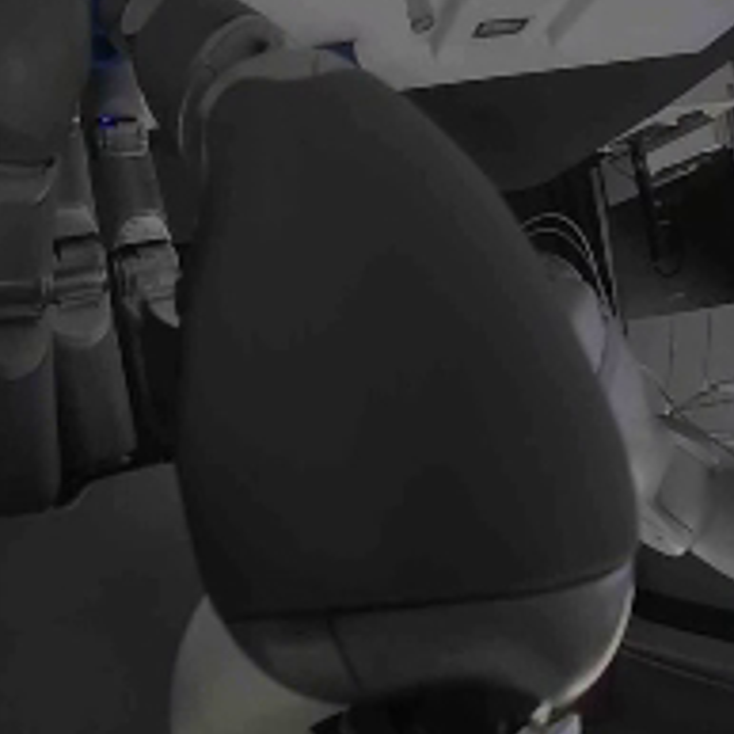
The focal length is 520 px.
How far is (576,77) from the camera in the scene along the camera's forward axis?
315 millimetres

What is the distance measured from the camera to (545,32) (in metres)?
0.23

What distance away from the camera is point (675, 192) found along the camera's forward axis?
1456mm

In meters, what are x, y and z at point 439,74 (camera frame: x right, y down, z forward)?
(0.045, -0.125, 0.264)

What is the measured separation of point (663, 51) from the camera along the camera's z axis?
28.8cm

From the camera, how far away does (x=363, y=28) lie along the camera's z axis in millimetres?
198

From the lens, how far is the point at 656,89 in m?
0.38

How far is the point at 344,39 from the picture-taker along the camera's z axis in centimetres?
20.5

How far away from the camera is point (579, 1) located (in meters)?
0.20

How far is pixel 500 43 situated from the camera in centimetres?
23.2
